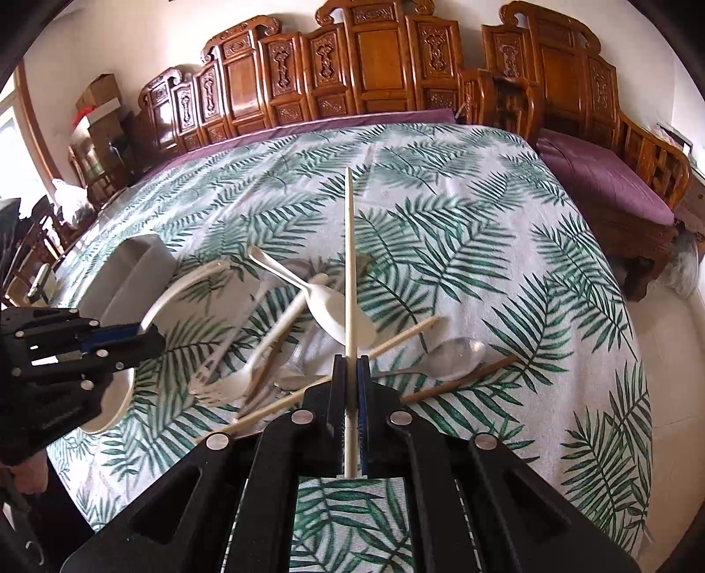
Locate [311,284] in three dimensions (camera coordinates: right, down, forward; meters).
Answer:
(-0.032, -0.011, 0.219)

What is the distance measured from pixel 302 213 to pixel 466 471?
0.317m

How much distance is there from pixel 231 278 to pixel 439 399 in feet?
0.758

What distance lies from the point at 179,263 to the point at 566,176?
0.854 metres

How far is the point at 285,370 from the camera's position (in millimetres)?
193

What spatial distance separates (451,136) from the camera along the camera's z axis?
433 millimetres

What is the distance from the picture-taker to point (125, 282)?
0.221 m

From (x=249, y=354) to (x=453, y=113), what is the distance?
3.680 ft

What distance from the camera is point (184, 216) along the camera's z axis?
399 mm

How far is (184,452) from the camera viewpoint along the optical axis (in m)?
0.156

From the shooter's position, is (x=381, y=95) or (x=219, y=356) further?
(x=381, y=95)

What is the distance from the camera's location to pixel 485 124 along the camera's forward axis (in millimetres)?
501

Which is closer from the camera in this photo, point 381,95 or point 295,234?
point 295,234

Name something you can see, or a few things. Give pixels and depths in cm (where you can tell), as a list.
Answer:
- white spoon [339,313]
- leaf-patterned tablecloth [485,246]: 23.8 cm
- brown chopstick [462,379]: 16.6 cm
- pale chopstick [350,265]
- metal spoon [454,356]: 17.4 cm

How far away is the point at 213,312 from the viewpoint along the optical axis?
242 millimetres

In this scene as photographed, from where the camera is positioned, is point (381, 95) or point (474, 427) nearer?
point (474, 427)

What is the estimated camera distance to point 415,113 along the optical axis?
89.9 cm

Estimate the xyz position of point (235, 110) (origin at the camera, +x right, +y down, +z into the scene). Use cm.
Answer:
(-61.4, -99.4, 109.9)
